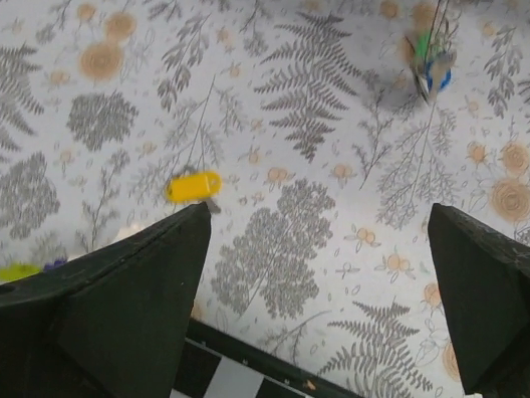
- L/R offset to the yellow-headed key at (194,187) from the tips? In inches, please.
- 4.4 inches left
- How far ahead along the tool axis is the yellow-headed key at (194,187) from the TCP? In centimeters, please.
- ~14.5 centimeters
